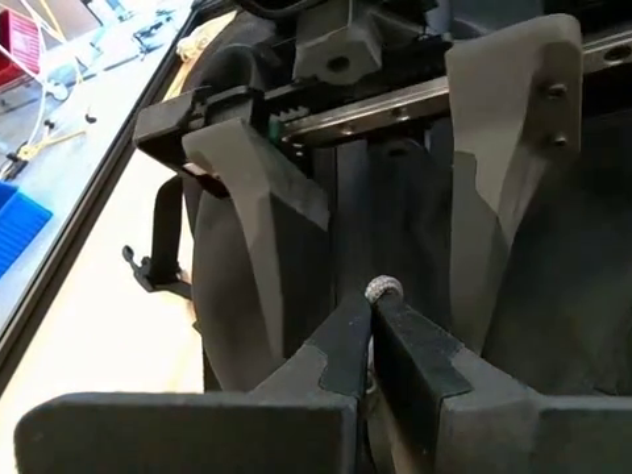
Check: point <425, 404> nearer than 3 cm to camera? no
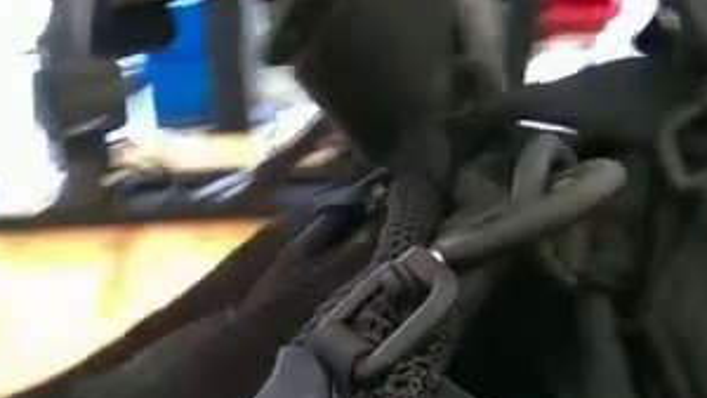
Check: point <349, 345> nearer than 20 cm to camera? yes
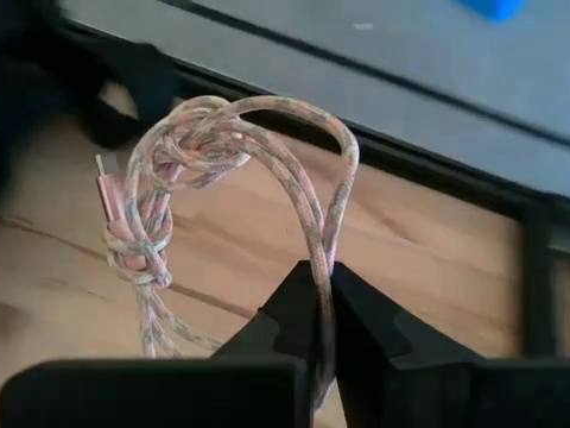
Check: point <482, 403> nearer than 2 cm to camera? no
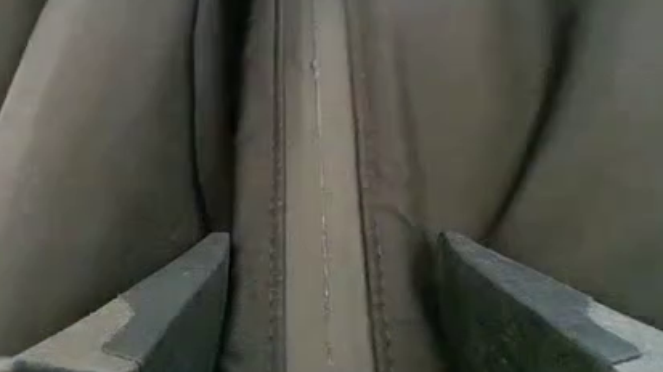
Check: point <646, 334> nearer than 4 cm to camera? no
